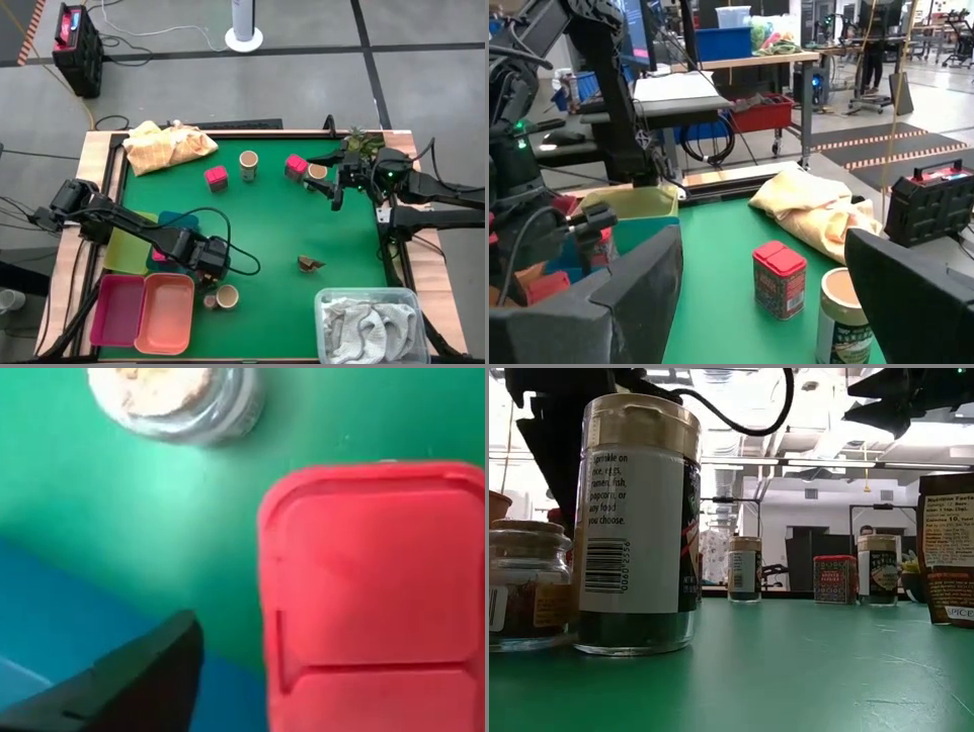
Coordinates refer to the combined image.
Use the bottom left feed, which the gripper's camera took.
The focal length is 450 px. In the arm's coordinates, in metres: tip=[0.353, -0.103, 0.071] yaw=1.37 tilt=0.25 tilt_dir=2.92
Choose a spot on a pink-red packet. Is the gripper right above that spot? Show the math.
Pink-red packet: at (381, 619)
Where the gripper would land: (337, 631)
Offset right in the image ~ 0.006 m
Offset up in the image ~ 0.009 m
Image right, in the arm's axes = (cos(yaw), sin(yaw)) = (cos(1.37), sin(1.37)) = (0.199, 0.980)
Image up, in the arm's axes = (-sin(yaw), cos(yaw)) = (-0.980, 0.199)
Move = offset right * image right + offset up * image up = 0.006 * (0.199, 0.980) + 0.009 * (-0.980, 0.199) = (-0.008, 0.008) m
Target = tip + move = (0.353, -0.103) + (-0.008, 0.008) = (0.345, -0.095) m
Length of the move = sqrt((-0.008)**2 + 0.008**2) = 0.011 m
Lined up (within 0.02 m)? 0.011 < 0.02, so yes
